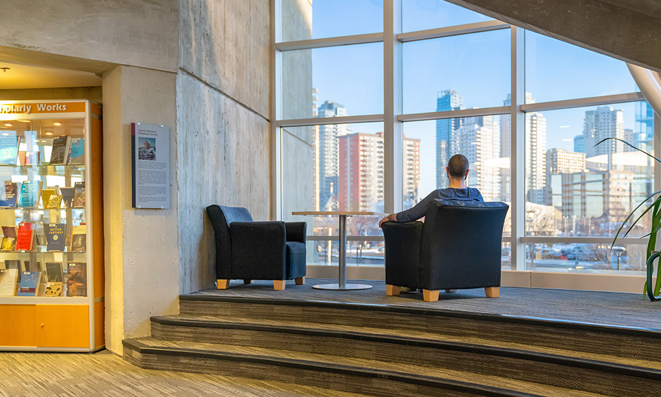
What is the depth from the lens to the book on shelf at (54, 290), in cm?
514.5
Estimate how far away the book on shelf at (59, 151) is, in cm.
518.4
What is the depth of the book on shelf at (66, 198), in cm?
518.4
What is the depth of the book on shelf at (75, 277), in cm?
514.1
